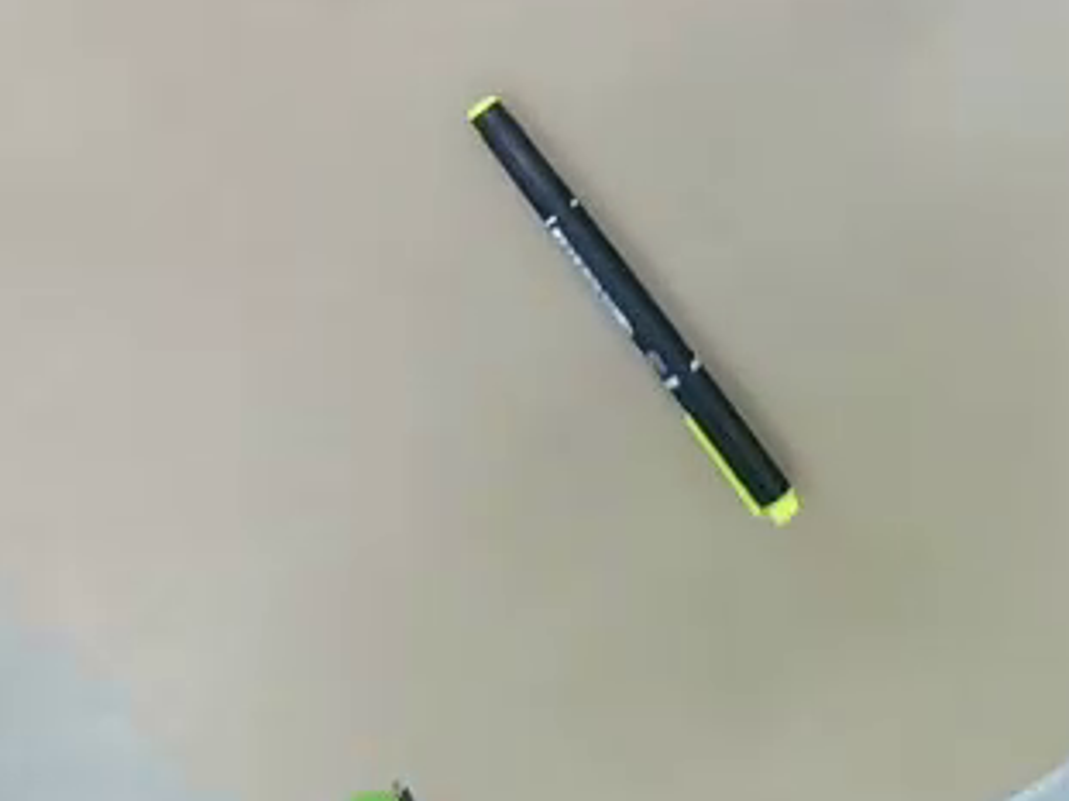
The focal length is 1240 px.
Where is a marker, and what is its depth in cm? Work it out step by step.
Position in the image: (716, 424)
Edges: (479, 108), (789, 520)
Span in pixels = sqrt((789 - 479)^2 + (520 - 108)^2) = 516 px
True span ≈ 13.4 cm
Depth = focal length * true span / span in pixels = 1240 * 13.4 / 516 = 32.2 cm
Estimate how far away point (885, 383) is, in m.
0.32
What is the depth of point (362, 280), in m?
0.33
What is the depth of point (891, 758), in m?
0.36
